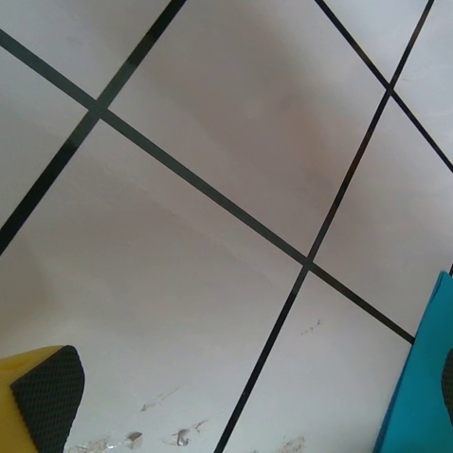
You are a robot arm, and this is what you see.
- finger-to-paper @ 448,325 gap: 6.6 inches
